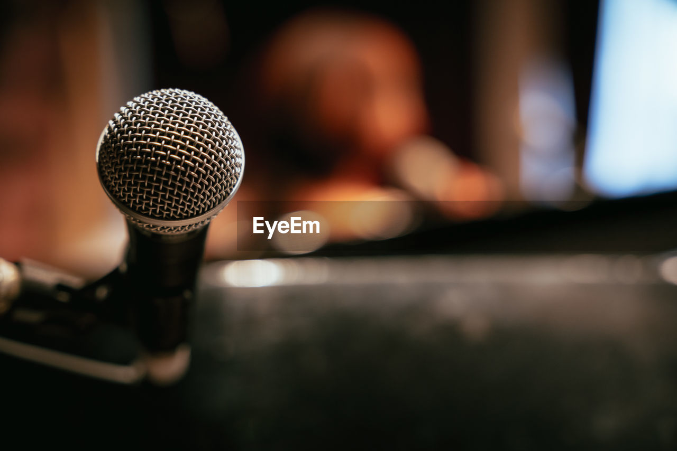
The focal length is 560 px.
Which object lies further away from the lens, the spot at <116, 276> or the microphone?
spot at <116, 276>
From this vantage point, how far off is the spot at <160, 311> (mm)?
240
Depth of the spot at <138, 316> from the viewer (mm)?
245
If you measured straight from the microphone at <167, 202> to the spot at <160, 311> with a ruler, what would you get (mm)?
67
